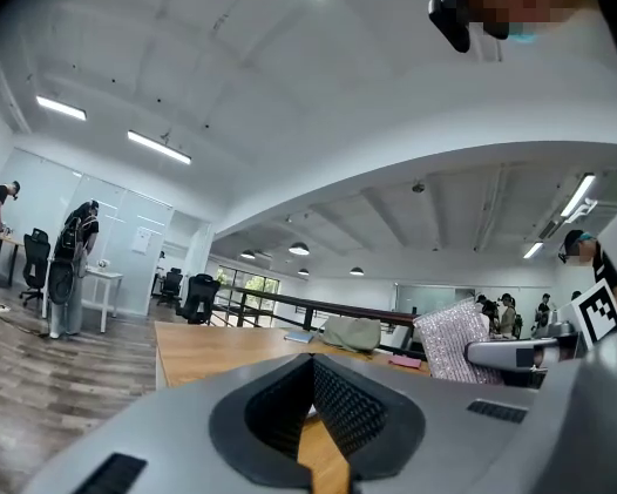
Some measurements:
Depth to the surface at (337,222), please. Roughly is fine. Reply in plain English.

526cm.

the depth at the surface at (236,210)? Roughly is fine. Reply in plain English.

The depth is 349cm.

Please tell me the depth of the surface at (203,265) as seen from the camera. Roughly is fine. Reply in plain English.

371cm or so.

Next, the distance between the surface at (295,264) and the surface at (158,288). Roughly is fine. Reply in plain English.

Looks like 465cm.

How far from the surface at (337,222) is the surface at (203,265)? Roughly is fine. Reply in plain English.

~378cm

